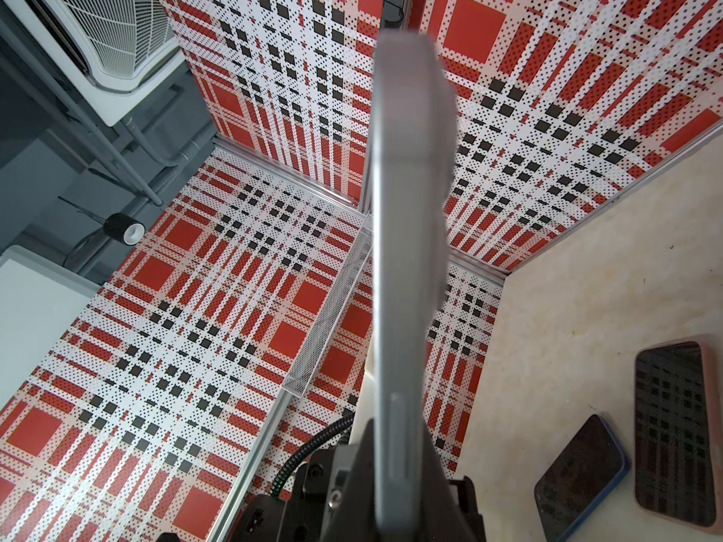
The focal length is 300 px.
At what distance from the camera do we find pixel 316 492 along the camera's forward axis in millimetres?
158

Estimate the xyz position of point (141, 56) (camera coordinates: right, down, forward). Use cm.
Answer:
(-124.0, -114.6, 183.5)

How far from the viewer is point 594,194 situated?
1.813 ft

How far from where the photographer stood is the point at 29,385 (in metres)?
0.734

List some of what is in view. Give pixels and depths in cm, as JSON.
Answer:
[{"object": "phone", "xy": [408, 187], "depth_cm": 3.9}, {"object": "blue case", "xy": [579, 473], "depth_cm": 34.1}, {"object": "pink case", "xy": [675, 432], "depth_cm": 25.6}]

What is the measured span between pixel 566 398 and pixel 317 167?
0.750 metres

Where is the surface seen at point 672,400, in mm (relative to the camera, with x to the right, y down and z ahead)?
(301, 118, 268)

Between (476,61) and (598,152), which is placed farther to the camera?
(598,152)

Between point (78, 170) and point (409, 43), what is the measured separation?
2817 mm

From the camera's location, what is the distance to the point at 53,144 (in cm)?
194.6

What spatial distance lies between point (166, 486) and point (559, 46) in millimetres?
1028

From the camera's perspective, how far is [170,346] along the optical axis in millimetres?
775

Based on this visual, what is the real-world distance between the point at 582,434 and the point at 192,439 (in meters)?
0.751

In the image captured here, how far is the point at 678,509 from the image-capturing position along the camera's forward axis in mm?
235

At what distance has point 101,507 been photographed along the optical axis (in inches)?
26.43

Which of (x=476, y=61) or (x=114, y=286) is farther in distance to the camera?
(x=114, y=286)

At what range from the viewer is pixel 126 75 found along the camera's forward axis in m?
1.822

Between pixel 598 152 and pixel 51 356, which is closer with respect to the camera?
pixel 598 152
